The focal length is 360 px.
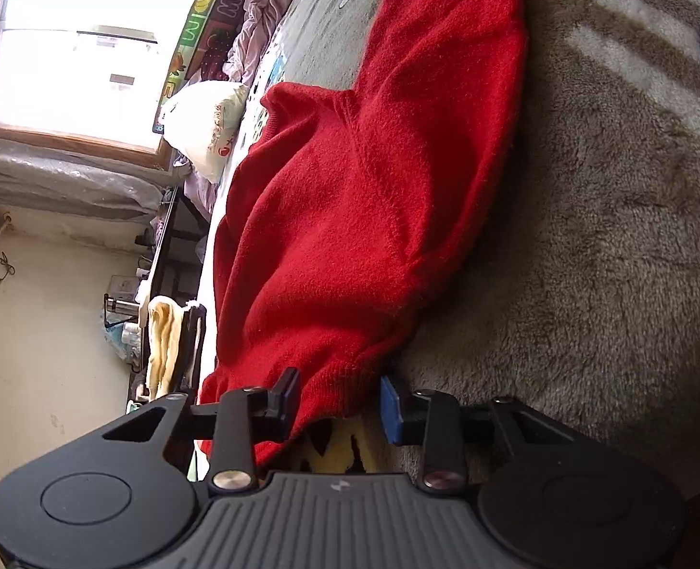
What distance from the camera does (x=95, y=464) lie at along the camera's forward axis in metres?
0.048

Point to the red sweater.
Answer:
(342, 198)

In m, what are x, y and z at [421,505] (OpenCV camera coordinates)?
(0.012, 0.036, 0.050)

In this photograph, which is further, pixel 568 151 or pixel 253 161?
pixel 253 161

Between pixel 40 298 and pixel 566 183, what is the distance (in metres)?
2.550

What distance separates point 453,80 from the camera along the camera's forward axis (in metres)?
0.126

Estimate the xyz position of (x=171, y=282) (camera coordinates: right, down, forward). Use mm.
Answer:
(-1216, -19, 2247)

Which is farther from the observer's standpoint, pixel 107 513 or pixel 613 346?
pixel 613 346

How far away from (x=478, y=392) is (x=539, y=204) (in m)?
0.063

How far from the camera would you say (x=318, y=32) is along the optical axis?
404mm

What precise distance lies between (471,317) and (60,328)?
2333 mm

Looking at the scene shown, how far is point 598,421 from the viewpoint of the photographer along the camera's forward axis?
0.248ft

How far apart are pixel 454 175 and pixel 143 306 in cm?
151.0

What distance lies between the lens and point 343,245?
15.2 centimetres

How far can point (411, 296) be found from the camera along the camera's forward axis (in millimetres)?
129

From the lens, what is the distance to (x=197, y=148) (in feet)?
3.906

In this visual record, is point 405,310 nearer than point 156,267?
Yes

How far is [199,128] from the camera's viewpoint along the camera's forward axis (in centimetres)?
112.4
